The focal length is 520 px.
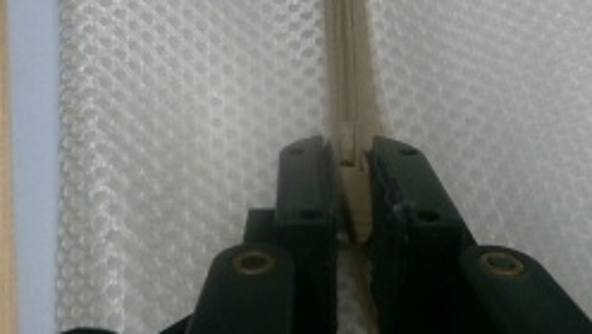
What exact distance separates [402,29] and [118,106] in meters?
0.07

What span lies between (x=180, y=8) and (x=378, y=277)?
75 millimetres

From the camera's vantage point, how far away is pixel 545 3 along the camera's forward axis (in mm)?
141

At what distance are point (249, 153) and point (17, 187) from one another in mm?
60

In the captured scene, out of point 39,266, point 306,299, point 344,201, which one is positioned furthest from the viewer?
point 39,266

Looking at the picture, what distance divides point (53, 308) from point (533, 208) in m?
0.12

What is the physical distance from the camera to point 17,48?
0.13m

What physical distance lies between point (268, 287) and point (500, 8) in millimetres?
111

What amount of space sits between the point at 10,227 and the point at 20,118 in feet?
0.09

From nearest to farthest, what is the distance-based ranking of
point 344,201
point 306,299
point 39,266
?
point 306,299 < point 344,201 < point 39,266

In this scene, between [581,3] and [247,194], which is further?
[581,3]

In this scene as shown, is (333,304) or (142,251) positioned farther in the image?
(142,251)

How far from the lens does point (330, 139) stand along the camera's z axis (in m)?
0.10

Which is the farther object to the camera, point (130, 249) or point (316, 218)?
point (130, 249)

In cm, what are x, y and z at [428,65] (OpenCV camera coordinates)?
(3.4, -2.6, 13.3)

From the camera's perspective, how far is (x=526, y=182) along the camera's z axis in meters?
0.13

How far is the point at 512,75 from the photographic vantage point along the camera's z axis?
5.29 inches

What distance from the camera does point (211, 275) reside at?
6.8 cm

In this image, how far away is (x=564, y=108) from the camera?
0.437ft

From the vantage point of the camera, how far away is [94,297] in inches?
4.51

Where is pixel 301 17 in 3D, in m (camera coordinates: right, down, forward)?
(0.001, -0.034, 0.117)

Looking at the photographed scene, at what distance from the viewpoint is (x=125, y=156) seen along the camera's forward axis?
4.78 inches

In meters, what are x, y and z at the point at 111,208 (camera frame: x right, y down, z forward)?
(-0.042, 0.009, 0.118)
